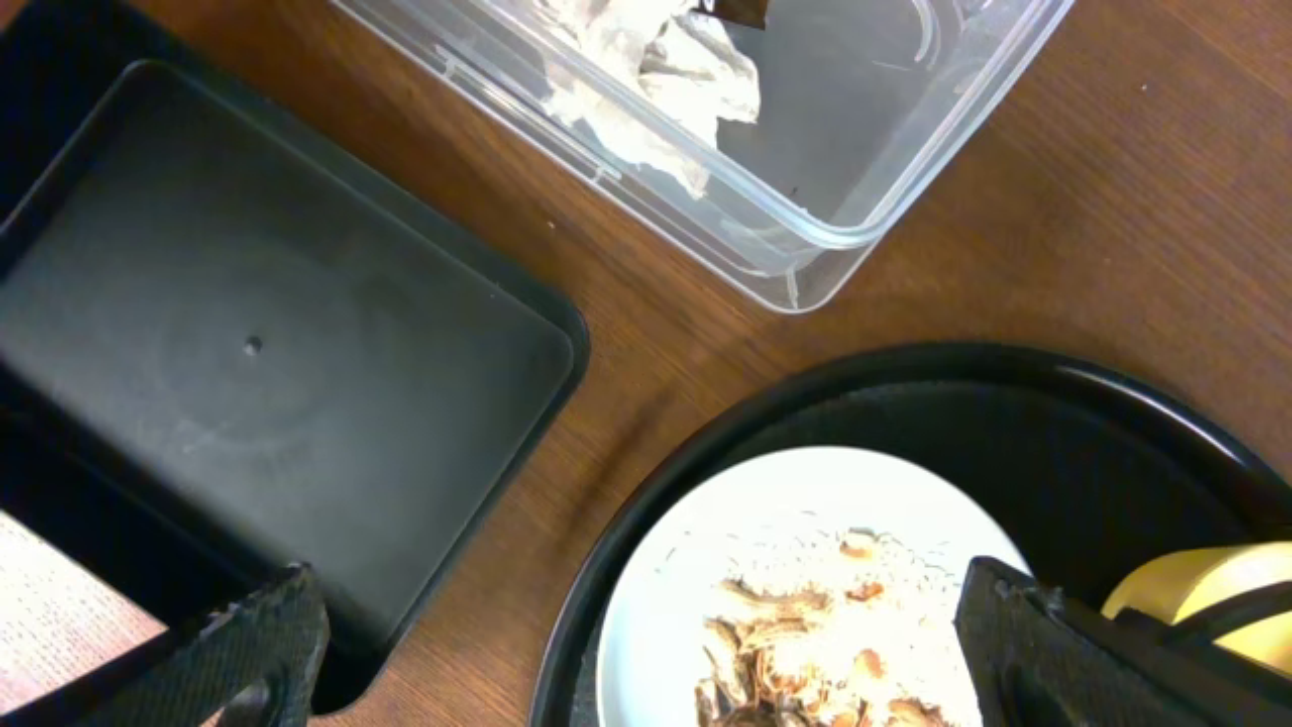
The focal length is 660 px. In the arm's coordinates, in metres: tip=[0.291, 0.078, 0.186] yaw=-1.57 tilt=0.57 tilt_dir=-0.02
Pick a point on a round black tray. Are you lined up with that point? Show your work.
Round black tray: at (1111, 477)
Spot straight below the gripper: (641, 494)
Gap right in the image ≈ 0.209 m
Gap up in the image ≈ 0.008 m
Image right, in the arm's axes = (cos(yaw), sin(yaw)) = (cos(-1.57), sin(-1.57)) = (0.001, -1.000)
Image up, in the arm's axes = (-sin(yaw), cos(yaw)) = (1.000, 0.001)
Move = gap right * image right + gap up * image up = 0.209 * (0.001, -1.000) + 0.008 * (1.000, 0.001) = (0.008, -0.209) m
Target = tip + move = (0.291, 0.078) + (0.008, -0.209) = (0.299, -0.131) m
Distance to move = sqrt(0.008^2 + (-0.209)^2) = 0.209 m
Lined up (within 0.02 m)? 0.209 >= 0.02, so no
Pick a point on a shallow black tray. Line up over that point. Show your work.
Shallow black tray: at (293, 370)
Spot straight below the gripper: (641, 494)
Gap right in the image ≈ -0.154 m
Gap up in the image ≈ 0.052 m
Image right, in the arm's axes = (cos(yaw), sin(yaw)) = (cos(-1.57), sin(-1.57)) = (0.001, -1.000)
Image up, in the arm's axes = (-sin(yaw), cos(yaw)) = (1.000, 0.001)
Move = gap right * image right + gap up * image up = -0.154 * (0.001, -1.000) + 0.052 * (1.000, 0.001) = (0.052, 0.154) m
Target = tip + move = (0.291, 0.078) + (0.052, 0.154) = (0.343, 0.232) m
Distance to move = sqrt(0.052^2 + 0.154^2) = 0.163 m
Already lined up (within 0.02 m)? 0.163 >= 0.02, so no
